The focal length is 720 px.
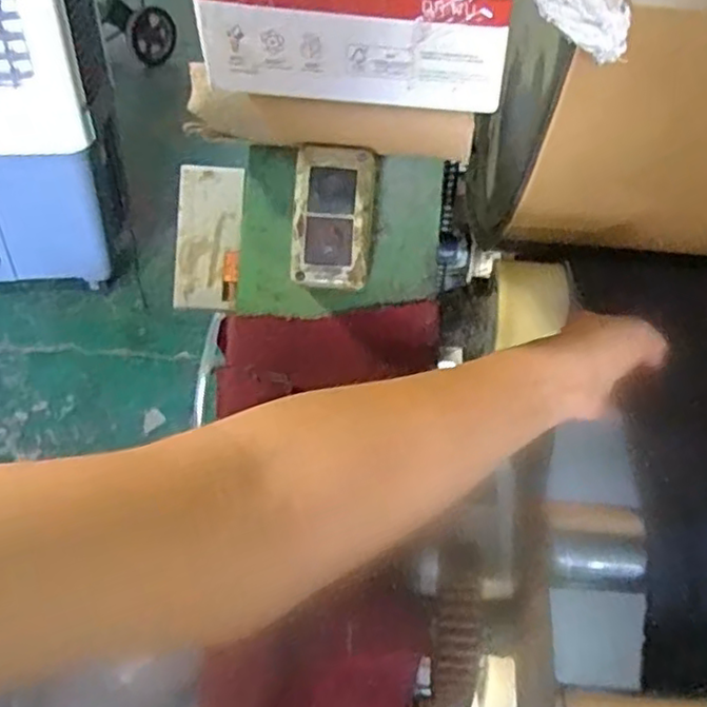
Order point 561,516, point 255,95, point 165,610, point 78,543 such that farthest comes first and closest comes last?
point 561,516 > point 255,95 > point 165,610 > point 78,543

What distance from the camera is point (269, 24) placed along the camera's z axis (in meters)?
0.339

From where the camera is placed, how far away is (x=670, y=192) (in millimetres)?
590

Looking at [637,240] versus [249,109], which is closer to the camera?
[249,109]

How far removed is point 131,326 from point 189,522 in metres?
2.354

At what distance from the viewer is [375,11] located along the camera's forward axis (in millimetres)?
327

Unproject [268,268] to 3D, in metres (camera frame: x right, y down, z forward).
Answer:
(-0.050, -0.052, 0.437)

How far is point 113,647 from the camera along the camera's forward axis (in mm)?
282

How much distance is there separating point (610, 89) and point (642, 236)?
0.271 m

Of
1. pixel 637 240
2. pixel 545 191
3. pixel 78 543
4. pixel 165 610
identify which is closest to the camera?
pixel 78 543

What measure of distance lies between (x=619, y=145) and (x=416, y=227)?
0.668ft

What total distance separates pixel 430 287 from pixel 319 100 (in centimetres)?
12.8

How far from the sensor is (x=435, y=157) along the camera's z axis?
1.359 feet

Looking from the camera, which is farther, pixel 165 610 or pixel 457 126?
pixel 457 126

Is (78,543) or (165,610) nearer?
(78,543)

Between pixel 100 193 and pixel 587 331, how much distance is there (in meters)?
2.085

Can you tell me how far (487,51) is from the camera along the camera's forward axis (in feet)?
1.094

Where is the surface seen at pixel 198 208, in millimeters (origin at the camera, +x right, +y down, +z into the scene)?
(-93, -90, 447)

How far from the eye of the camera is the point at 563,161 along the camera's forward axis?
1.739 feet

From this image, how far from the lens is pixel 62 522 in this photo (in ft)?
0.847

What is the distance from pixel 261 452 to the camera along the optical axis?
326 millimetres

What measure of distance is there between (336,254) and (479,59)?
12.8 cm

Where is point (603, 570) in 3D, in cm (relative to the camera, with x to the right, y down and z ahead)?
(14.5, 12.5, 40.6)
